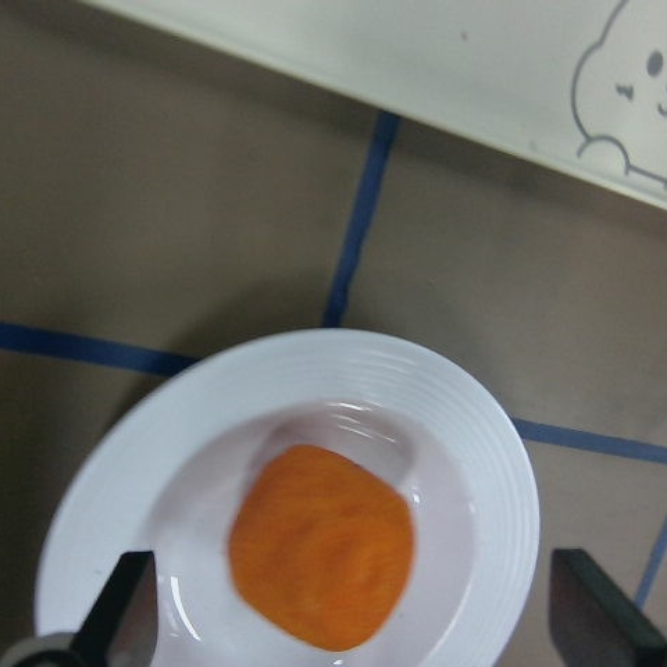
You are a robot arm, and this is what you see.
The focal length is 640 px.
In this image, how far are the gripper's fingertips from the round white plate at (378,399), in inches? 4.5 inches.
